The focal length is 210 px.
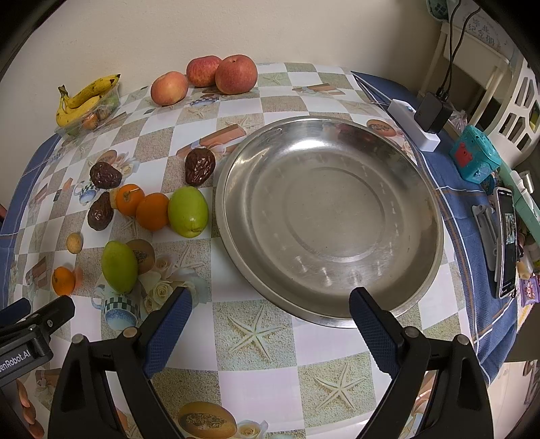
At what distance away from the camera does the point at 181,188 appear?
0.182m

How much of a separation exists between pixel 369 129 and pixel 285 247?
0.188 metres

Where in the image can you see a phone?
(506,240)

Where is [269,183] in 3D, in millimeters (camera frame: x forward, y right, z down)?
(218, 1, -52)

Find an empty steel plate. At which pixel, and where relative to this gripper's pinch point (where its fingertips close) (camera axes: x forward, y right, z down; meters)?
(331, 216), offset (0.076, 0.062, -0.052)

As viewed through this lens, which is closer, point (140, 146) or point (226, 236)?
point (226, 236)

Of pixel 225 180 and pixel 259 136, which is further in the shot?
pixel 259 136

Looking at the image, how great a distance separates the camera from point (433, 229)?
17.0 cm

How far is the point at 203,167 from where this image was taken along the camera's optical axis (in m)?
0.204

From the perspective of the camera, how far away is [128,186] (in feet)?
0.613

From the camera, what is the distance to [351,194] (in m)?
0.217

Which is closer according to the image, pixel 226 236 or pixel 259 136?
pixel 226 236

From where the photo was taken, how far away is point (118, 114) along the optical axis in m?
0.316

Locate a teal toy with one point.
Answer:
[474, 157]

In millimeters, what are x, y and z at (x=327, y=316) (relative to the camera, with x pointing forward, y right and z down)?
(133, 41, 59)

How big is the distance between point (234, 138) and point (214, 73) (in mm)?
201

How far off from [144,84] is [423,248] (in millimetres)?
649

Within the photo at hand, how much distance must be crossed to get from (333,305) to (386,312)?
0.258 feet

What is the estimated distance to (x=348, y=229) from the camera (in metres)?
0.199

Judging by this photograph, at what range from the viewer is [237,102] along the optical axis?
28.6 centimetres
